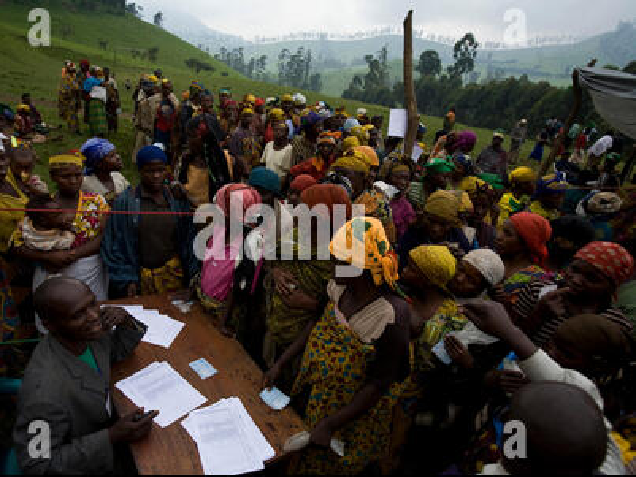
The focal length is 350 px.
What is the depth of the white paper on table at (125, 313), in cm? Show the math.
Edge pixels: (100, 309), (145, 310)
Actual size ≈ 33.8 cm
Size in pixels = √((145 − 100)² + (310 − 309)²) = 45 px
Depth = focal length × actual size ÷ size in pixels = 350 × 33.8 ÷ 45 = 262.9 cm
